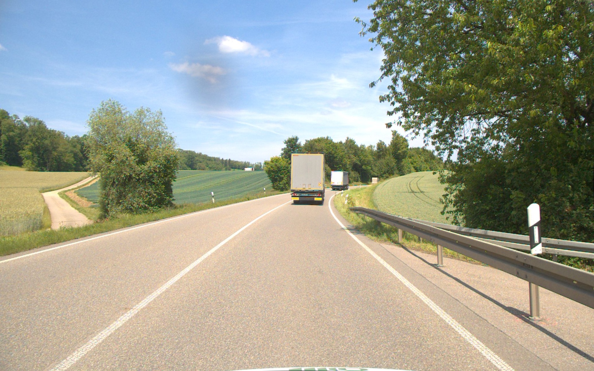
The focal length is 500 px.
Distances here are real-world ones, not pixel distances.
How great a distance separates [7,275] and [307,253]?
5799mm

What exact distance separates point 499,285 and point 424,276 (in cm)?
120

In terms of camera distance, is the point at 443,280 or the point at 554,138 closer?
the point at 443,280

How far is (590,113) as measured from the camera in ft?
45.7

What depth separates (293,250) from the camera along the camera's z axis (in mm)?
11777

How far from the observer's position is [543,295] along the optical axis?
5.83 metres

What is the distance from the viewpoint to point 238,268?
916 centimetres

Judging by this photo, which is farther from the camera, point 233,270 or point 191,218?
point 191,218

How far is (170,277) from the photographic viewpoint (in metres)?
8.15

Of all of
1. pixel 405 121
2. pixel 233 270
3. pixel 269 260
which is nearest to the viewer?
pixel 233 270

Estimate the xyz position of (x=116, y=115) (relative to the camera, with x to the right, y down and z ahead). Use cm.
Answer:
(-1474, -508, 3963)

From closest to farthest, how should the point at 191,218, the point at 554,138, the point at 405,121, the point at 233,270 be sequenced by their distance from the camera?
the point at 233,270 < the point at 554,138 < the point at 405,121 < the point at 191,218

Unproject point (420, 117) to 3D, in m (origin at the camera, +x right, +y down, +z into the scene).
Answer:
(4.28, -2.24, 18.07)

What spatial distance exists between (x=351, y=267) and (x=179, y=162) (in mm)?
34106

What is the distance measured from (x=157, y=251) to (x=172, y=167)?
28.6 m

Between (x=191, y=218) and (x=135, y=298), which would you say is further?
(x=191, y=218)

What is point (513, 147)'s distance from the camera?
13130 millimetres

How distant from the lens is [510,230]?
1368 centimetres

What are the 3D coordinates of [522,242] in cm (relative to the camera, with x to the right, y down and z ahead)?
(489, 126, 1109)

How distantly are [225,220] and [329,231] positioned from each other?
648 cm

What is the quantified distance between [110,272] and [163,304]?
2.80m

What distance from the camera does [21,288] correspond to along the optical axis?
24.1ft

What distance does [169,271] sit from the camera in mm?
8764
